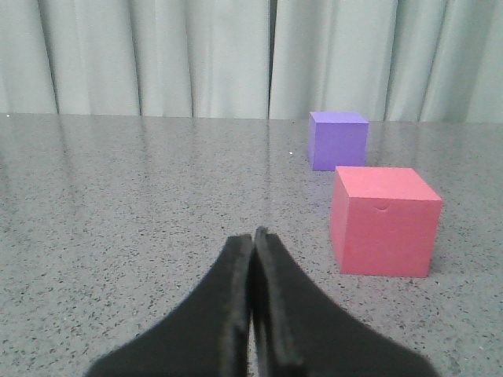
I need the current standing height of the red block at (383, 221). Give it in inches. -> About 2.4 inches
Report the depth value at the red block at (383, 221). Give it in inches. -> About 10.1 inches
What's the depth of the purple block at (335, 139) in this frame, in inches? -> About 17.8 inches
